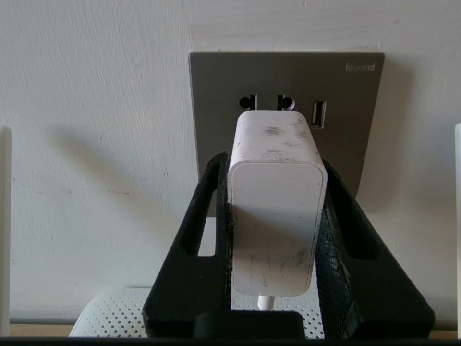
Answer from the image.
### If the camera were centred on the adapter and should pan to centre the wall socket, which pan direction would be an error, right or left?
left

### A laser rangefinder at the camera fires one pulse that strikes both the adapter and the wall socket. Does the reflection off the adapter come back earlier?
yes

### Suppose the wall socket moved straight down the image without any sideways drift. Would it end up in the right half of the frame?
yes

### A robot reported the wall socket as the more distant object compared with the adapter. Was that report accurate?
yes

